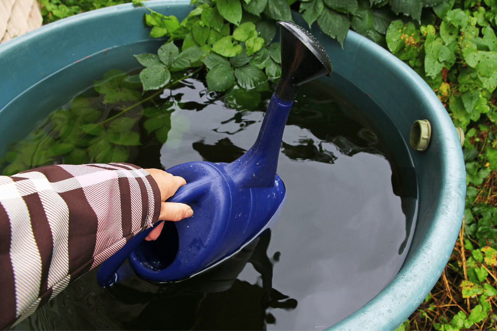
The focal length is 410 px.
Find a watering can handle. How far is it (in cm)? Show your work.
Pixel: (133, 243)
Opposite edges: (97, 281), (204, 181)
Span in pixels = √((204 - 97)² + (281 - 181)²) = 146 px
Real span ≈ 18.2 cm
Depth = focal length × real span / span in pixels = 410 × 18.2 / 146 = 51.1 cm
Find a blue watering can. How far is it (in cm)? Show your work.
Pixel: (226, 186)
Opposite edges: (156, 281), (323, 49)
Span in pixels = √((323 - 156)² + (281 - 49)²) = 286 px
Real span ≈ 37.4 cm
Depth = focal length × real span / span in pixels = 410 × 37.4 / 286 = 53.6 cm
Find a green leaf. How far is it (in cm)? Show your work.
Pixel: (432, 53)
Opposite edges: (431, 25), (433, 77)
Span in pixels = √((433 - 431)² + (77 - 25)²) = 52 px
Real span ≈ 10.3 cm
Depth = focal length × real span / span in pixels = 410 × 10.3 / 52 = 81.2 cm
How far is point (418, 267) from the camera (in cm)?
45.8
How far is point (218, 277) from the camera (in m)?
0.599
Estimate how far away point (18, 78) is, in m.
0.844
